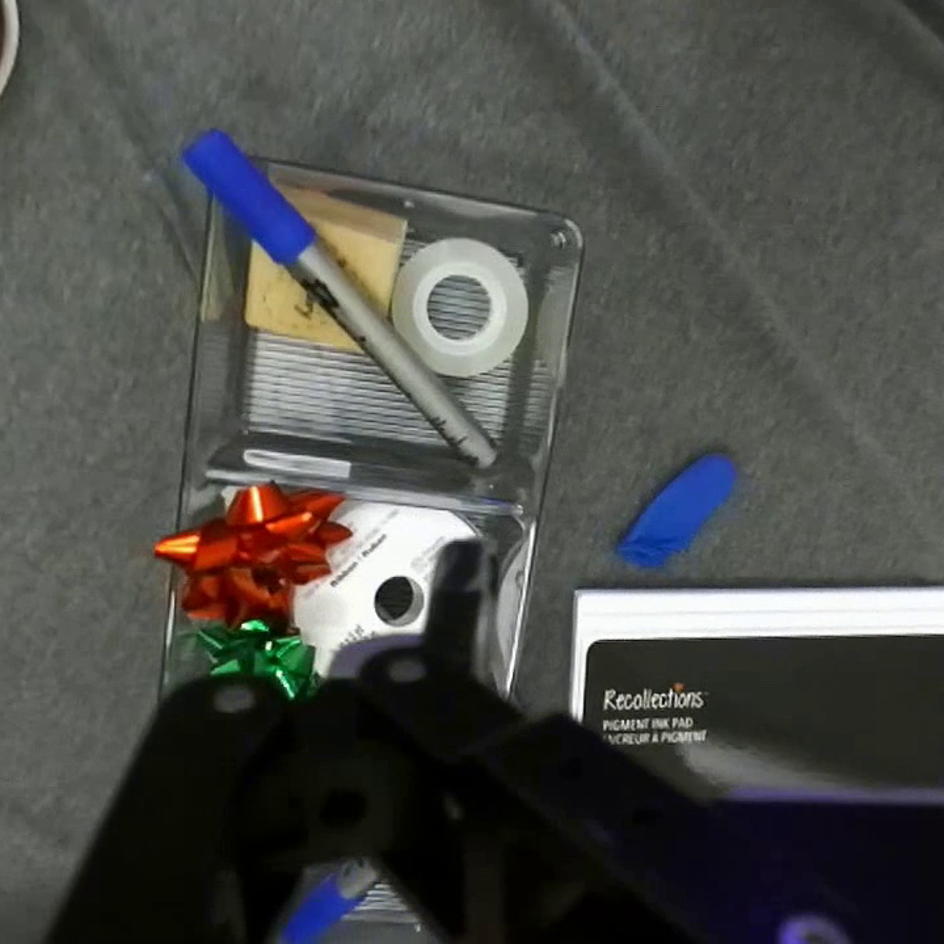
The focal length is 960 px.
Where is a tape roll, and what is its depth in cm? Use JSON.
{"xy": [456, 257], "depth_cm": 36.9}
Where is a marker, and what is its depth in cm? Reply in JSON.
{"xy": [211, 155], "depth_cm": 29.9}
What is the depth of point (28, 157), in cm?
35.2
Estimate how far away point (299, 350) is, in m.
0.383
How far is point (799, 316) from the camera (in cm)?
42.0
